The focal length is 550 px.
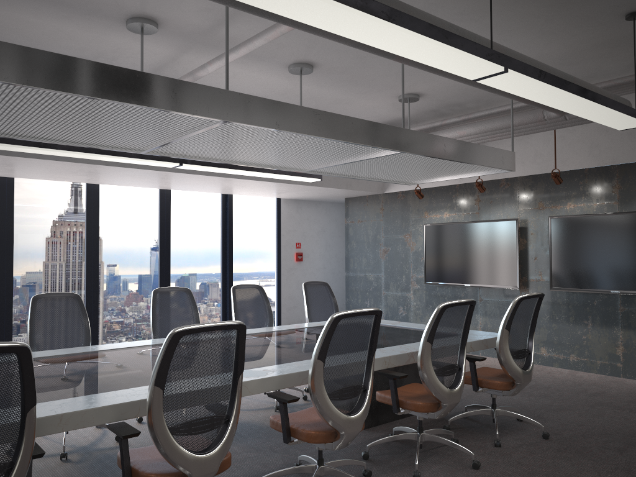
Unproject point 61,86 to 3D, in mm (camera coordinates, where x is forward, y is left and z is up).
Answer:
(2768, 1291, 763)

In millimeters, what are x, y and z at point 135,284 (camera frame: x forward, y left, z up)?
(8672, 2870, -729)

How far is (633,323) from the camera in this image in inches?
253

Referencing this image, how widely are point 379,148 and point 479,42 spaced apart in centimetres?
106

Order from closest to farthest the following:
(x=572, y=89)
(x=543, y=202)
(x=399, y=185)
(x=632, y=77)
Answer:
(x=572, y=89)
(x=632, y=77)
(x=543, y=202)
(x=399, y=185)

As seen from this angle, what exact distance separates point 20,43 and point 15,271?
3.83 metres

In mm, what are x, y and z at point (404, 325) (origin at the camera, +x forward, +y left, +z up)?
(5589, -879, -886)

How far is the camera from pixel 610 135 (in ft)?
21.9

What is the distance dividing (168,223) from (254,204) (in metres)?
1.70

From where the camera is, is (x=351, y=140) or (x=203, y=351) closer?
(x=203, y=351)

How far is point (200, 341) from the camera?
8.45 ft

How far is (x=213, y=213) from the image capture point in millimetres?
9594

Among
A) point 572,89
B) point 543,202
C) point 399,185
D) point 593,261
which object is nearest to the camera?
point 572,89

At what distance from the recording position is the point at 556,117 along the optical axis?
5.35 metres

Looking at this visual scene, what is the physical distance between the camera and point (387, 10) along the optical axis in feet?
7.80

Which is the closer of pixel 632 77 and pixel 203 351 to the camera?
pixel 203 351

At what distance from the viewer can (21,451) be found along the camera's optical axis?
211 cm

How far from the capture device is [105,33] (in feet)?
15.2

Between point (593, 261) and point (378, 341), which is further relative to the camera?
point (593, 261)

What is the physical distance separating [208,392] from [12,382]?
2.91 ft

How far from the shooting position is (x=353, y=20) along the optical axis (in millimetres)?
2315

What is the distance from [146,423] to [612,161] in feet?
19.5

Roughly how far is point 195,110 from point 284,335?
2.40 meters
